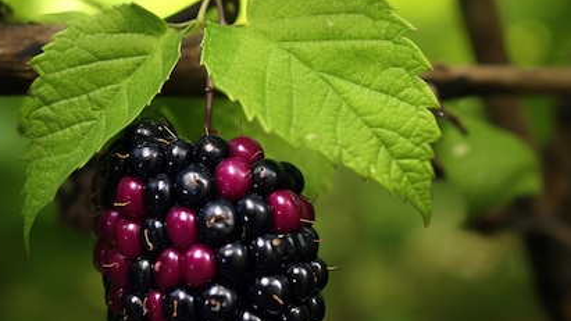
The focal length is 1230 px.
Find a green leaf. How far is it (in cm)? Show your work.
Location: (332, 77)
Opposite edges: (249, 2), (432, 171)
Span in the image = sqrt((432 - 249)**2 + (171 - 2)**2) = 249 px
True span ~ 2.3 cm
Distance = focal length * true span / span in the image = 1230 * 2.3 / 249 = 11.4 cm
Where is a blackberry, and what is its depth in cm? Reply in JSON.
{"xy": [207, 281], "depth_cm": 11.5}
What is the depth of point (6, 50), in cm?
12.5
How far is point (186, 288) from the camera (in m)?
0.116
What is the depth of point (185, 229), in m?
0.114
